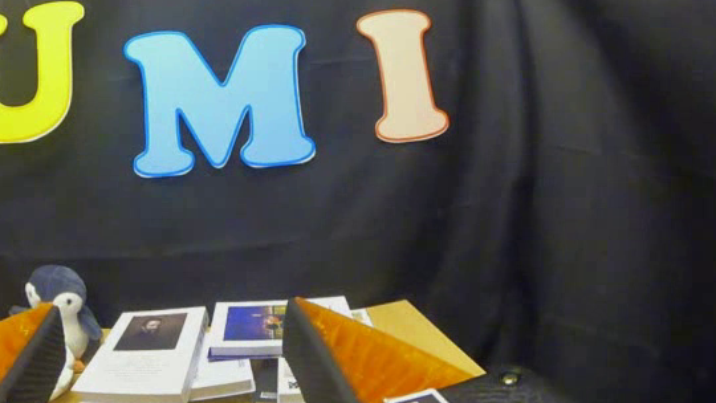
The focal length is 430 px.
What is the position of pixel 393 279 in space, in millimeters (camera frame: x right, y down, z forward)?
(88, 196, 974)

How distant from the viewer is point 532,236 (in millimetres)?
1020

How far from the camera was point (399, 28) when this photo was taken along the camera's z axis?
34.59 inches

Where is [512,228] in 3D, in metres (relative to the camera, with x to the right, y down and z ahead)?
(0.388, 0.085, 1.025)

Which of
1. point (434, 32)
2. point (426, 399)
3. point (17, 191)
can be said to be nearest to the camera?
point (426, 399)

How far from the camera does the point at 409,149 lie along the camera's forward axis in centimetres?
92.4

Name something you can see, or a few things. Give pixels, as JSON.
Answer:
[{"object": "toy penguin", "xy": [66, 308]}]

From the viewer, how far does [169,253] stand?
798mm

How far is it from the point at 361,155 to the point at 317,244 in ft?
0.732

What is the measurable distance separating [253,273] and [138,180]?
31.9 centimetres

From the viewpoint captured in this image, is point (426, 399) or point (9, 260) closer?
point (426, 399)

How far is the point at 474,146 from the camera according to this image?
966 millimetres

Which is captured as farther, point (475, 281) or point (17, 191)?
point (475, 281)

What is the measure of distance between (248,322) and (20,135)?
1.965ft

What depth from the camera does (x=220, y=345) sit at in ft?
1.928

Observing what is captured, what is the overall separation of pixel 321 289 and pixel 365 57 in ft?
1.826

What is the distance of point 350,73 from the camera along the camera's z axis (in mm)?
855

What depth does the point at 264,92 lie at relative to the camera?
799mm
